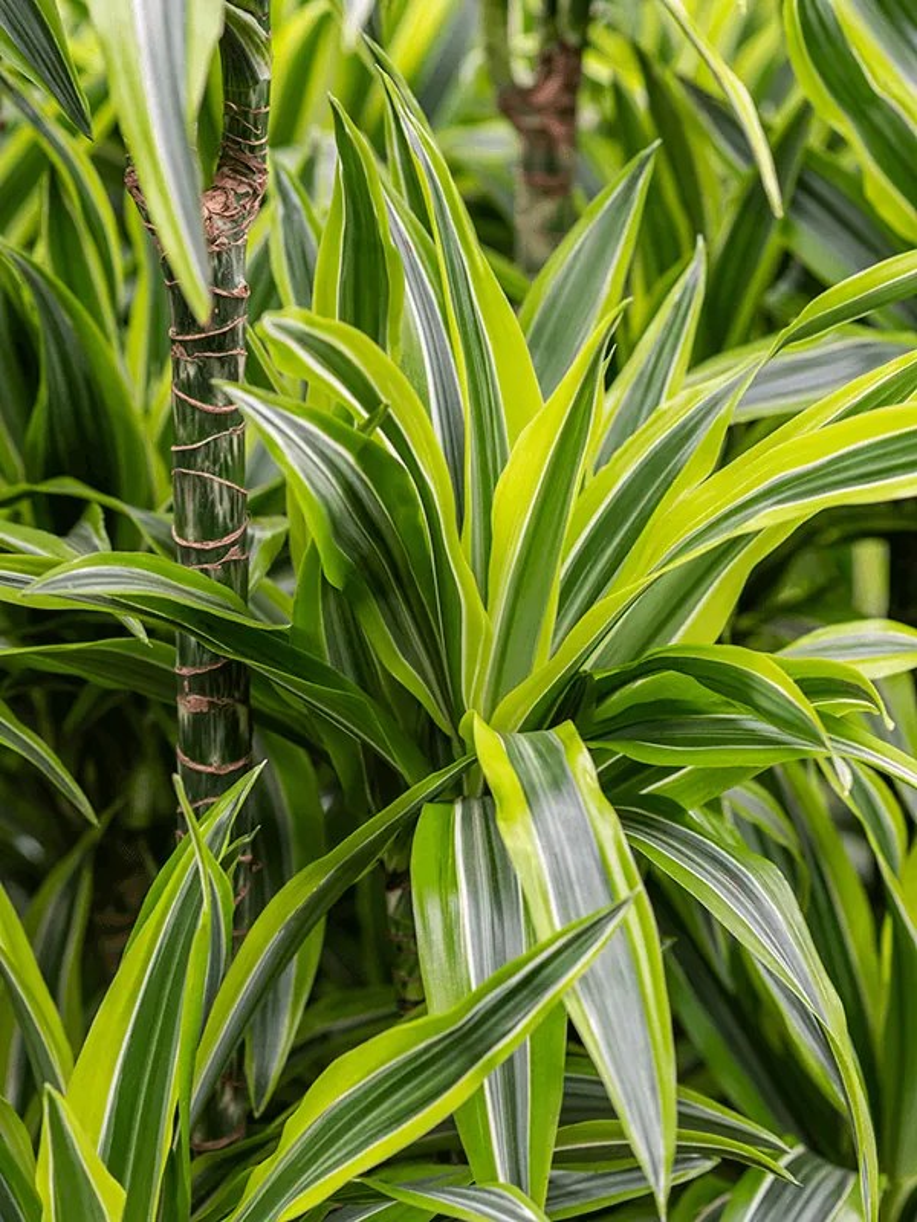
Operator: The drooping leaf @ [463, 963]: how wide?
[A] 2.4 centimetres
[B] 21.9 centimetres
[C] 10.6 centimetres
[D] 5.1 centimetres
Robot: [D]
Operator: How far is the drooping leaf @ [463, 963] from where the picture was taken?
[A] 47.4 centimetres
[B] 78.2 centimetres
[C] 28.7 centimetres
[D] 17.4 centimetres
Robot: [B]
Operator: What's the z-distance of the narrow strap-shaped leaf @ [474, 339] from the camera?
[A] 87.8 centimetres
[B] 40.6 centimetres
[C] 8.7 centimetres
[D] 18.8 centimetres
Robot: [A]
